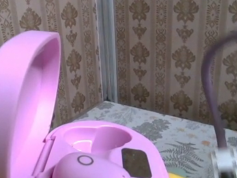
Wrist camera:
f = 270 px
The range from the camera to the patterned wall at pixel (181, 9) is 74.3 cm.
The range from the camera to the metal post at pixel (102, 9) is 85.0 cm.
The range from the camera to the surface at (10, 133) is 4.7 cm.
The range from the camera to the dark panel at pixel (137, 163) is 8.1 cm.
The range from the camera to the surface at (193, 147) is 64.0 cm.
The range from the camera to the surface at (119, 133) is 10.4 cm.
